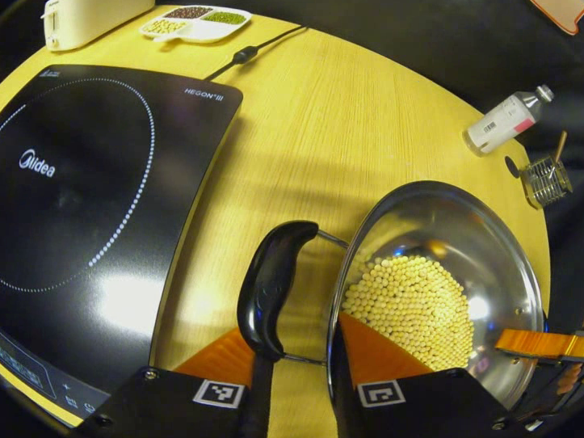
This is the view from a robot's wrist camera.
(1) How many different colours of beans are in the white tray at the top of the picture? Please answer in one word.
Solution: Three
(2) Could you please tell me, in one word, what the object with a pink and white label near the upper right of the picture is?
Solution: Bottle
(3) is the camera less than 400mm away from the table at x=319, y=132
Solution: Yes.
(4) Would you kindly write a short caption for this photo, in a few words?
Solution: Robot gripper at a pot of soybeans beside an induction cooktop
